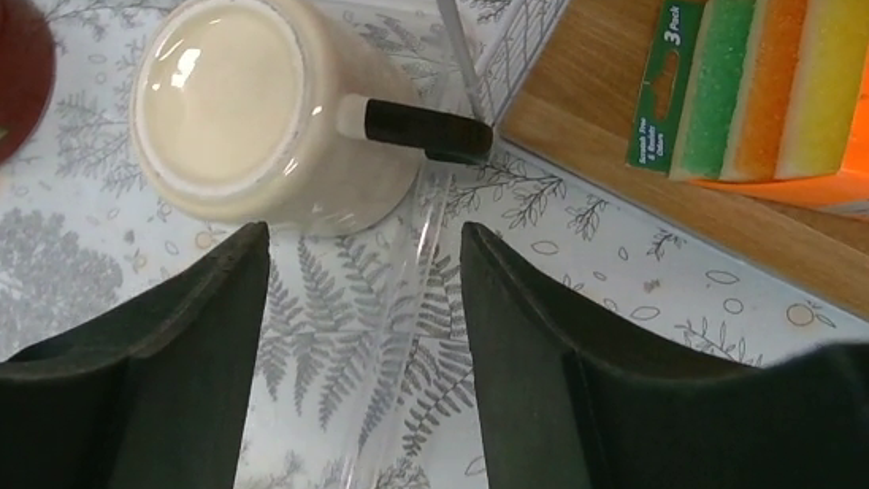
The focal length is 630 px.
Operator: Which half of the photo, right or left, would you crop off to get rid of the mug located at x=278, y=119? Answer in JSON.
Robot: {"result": "left"}
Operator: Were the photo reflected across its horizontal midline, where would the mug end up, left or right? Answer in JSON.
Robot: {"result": "left"}
